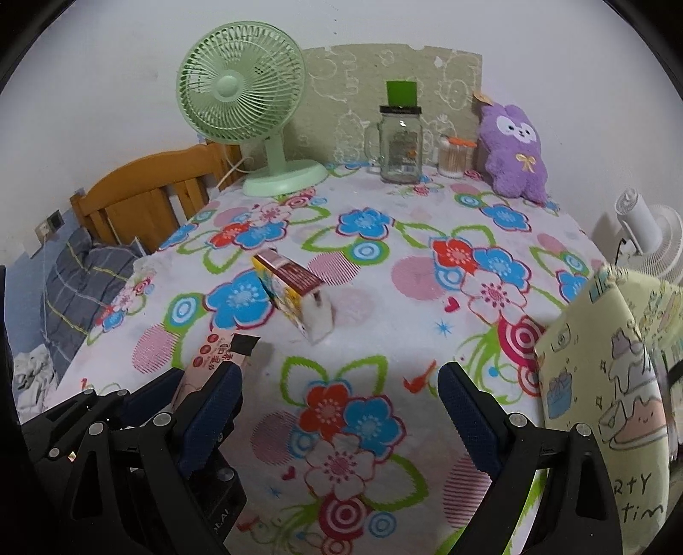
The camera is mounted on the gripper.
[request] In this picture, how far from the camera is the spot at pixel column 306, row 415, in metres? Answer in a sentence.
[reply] The spot at pixel column 306, row 415 sits 0.16 metres from the camera.
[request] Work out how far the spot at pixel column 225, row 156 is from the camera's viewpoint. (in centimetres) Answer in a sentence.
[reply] The spot at pixel column 225, row 156 is at a depth of 52 centimetres.
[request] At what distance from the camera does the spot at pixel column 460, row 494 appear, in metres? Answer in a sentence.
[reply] From where the picture was taken, the spot at pixel column 460, row 494 is about 0.11 metres away.
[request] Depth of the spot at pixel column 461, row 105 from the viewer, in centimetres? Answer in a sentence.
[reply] From the viewpoint of this photo, the spot at pixel column 461, row 105 is 40 centimetres away.
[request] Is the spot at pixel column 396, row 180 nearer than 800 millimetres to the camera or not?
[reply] yes
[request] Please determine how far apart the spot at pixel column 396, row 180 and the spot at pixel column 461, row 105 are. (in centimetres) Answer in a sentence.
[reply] From the spot at pixel column 396, row 180 to the spot at pixel column 461, row 105 it is 25 centimetres.
